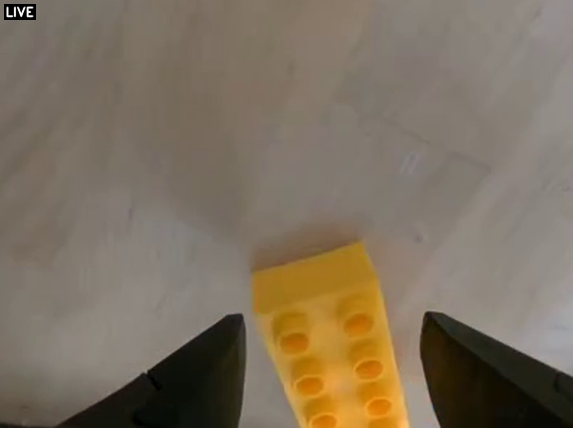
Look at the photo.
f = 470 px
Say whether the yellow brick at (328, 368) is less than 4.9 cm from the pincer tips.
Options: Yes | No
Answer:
Yes
